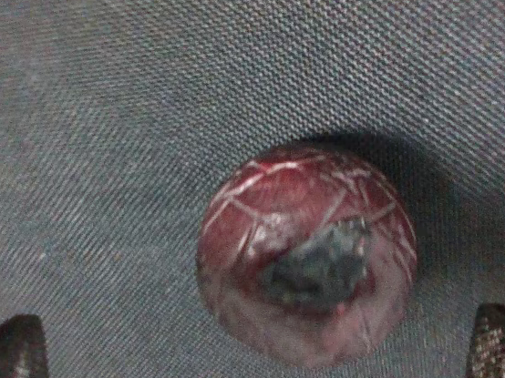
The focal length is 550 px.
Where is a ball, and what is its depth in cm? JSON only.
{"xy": [308, 277], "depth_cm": 12.8}
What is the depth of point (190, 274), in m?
0.194
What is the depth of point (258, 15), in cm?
15.5
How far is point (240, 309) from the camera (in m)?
0.136
